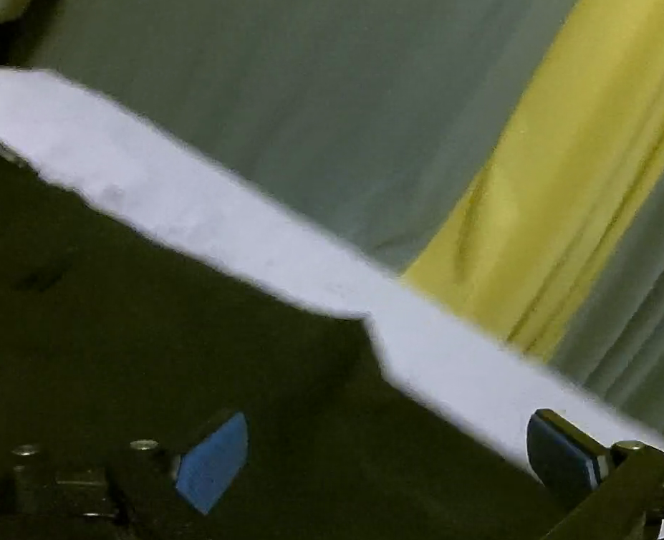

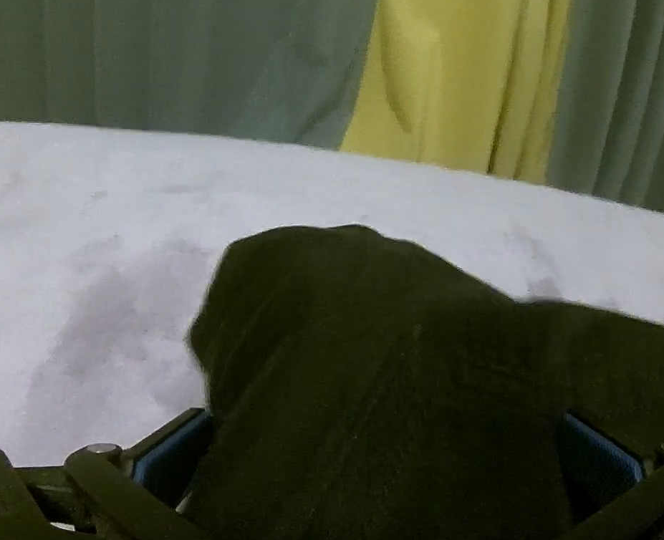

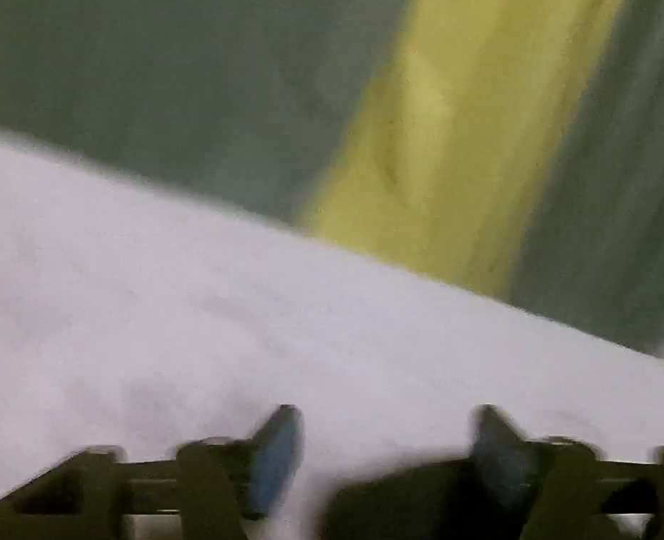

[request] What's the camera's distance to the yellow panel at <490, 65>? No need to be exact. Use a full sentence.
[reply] The depth of the yellow panel at <490, 65> is 31 inches.
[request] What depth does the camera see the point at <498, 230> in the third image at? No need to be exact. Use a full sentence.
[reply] The distance between the lens and the point at <498, 230> in the third image is 38 inches.
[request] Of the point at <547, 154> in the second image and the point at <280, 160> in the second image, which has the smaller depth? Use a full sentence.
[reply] Depth-wise, of the point at <547, 154> in the second image and the point at <280, 160> in the second image, the nearer is the point at <280, 160> in the second image.
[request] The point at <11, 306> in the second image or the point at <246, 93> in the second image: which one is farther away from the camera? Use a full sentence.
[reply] Ranking the point at <11, 306> in the second image and the point at <246, 93> in the second image by depth, the farther comes out as the point at <246, 93> in the second image.
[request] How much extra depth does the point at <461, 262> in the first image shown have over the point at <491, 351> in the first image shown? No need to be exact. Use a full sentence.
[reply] From the viewpoint, the point at <461, 262> in the first image shown is farther than the point at <491, 351> in the first image shown by approximately 19 inches.
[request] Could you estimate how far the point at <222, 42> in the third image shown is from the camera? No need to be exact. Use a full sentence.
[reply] Relative to the camera, the point at <222, 42> in the third image shown sits at a depth of 32 inches.
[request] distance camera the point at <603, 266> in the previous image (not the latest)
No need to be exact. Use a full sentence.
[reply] The estimated depth of the point at <603, 266> in the previous image (not the latest) from the camera is 11 inches.
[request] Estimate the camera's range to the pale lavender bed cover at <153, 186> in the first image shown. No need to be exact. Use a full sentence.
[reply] The camera sees the pale lavender bed cover at <153, 186> in the first image shown at a depth of 19 inches.
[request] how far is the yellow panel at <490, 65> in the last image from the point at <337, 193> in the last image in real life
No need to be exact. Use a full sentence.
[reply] The distance of the point at <337, 193> in the last image from the yellow panel at <490, 65> in the last image is about 13 inches.
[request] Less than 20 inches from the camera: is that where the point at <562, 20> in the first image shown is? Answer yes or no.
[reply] no
